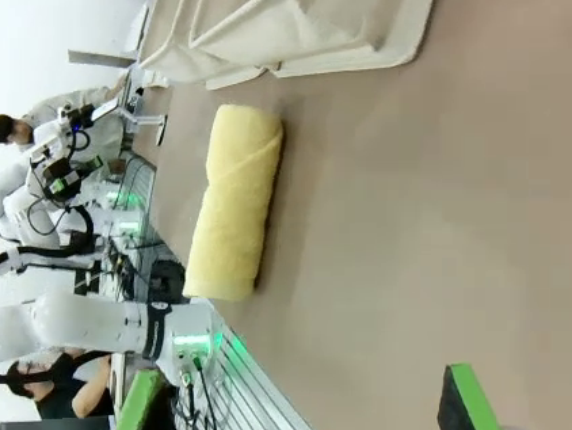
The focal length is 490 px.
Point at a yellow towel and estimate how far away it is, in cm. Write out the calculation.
Location: (247, 134)
Opposite edges: (217, 299), (252, 108)
Apparent span = √((252 − 217)² + (299 − 108)²) = 194 px
Physical span ≈ 20.9 cm
Distance from the camera = focal length × physical span ÷ apparent span = 490 × 20.9 ÷ 194 = 52.8 cm
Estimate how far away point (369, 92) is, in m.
0.411
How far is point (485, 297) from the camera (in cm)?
28.1
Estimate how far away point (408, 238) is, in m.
0.348
